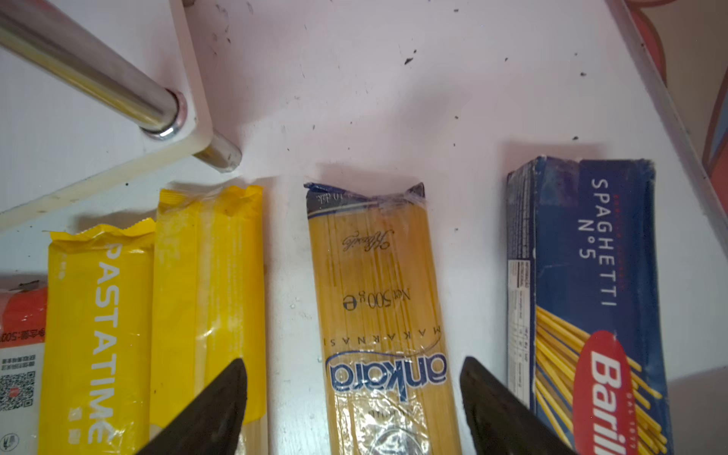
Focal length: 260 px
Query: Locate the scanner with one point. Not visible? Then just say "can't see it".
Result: can't see it
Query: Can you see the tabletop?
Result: Yes.
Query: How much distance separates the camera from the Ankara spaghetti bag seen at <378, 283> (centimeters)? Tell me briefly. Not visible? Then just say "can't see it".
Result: Looking through the camera, the Ankara spaghetti bag seen at <378, 283> is about 17.3 cm away.
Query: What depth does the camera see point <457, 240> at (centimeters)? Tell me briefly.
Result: Point <457, 240> is at a depth of 19.1 cm.
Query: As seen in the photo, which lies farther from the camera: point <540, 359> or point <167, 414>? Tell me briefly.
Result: Seen from the camera, of point <540, 359> and point <167, 414> the further one is point <167, 414>.
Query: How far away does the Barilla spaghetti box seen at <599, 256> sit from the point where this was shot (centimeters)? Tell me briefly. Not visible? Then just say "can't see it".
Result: The range from the camera to the Barilla spaghetti box seen at <599, 256> is 14.4 cm.
